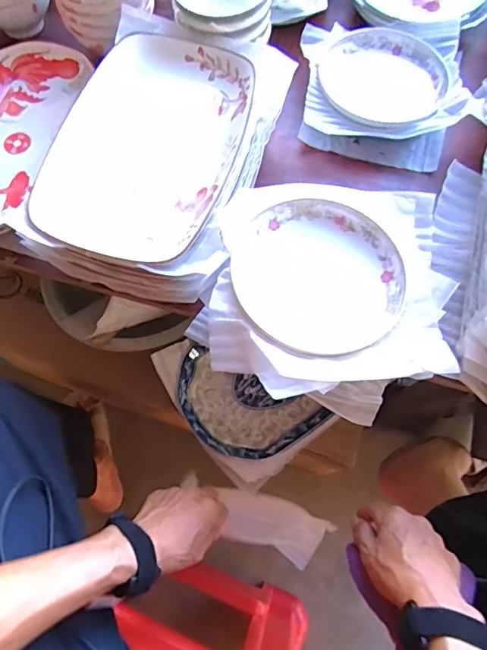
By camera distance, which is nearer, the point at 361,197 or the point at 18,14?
the point at 361,197

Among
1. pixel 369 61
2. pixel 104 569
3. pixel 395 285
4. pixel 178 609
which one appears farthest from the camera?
pixel 178 609

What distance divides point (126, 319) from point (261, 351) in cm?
28.4

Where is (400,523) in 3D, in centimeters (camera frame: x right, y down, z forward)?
(14.8, 18.6, 44.5)

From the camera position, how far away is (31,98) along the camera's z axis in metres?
0.674

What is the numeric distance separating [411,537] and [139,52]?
61.5 cm

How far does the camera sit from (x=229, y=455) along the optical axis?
0.599 meters

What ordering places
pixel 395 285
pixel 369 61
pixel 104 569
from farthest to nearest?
pixel 369 61 → pixel 395 285 → pixel 104 569

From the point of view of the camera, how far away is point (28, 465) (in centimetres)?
50.6

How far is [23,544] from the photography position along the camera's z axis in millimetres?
470

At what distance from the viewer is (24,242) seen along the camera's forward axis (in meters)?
0.535

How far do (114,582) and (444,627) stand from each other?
26.9 cm

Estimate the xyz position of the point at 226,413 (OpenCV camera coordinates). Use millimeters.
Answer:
(-23, 121, 649)

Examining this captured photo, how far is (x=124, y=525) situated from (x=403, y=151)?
0.576 metres

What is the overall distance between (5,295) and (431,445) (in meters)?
0.751

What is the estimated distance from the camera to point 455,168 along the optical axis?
0.584m

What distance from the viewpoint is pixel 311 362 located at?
16.96 inches

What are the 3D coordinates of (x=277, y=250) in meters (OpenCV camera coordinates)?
(0.035, -0.078, 0.499)

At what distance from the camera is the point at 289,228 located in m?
0.507

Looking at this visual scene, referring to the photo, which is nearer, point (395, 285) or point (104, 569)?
point (104, 569)

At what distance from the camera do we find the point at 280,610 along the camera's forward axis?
0.842 metres

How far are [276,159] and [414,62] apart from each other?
24.3cm

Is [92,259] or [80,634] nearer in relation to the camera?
[80,634]
